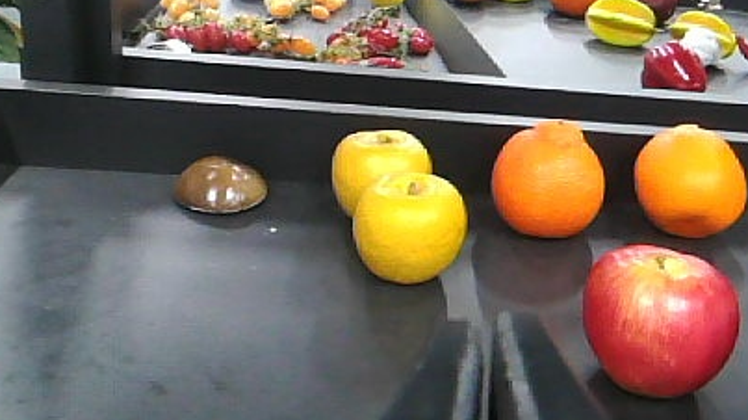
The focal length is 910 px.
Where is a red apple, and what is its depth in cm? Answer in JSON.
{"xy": [659, 307], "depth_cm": 55.1}
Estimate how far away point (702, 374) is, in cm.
56.1
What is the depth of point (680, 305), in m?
0.552
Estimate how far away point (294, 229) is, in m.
0.737
